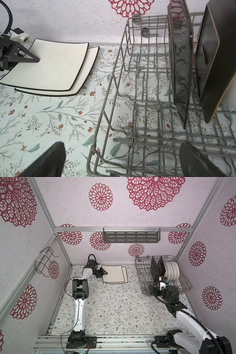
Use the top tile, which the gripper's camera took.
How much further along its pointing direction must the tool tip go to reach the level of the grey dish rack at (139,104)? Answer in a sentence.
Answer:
For the fingertips to be even with the grey dish rack at (139,104), the arm must advance 203 mm.
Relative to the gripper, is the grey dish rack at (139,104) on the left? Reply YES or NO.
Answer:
NO
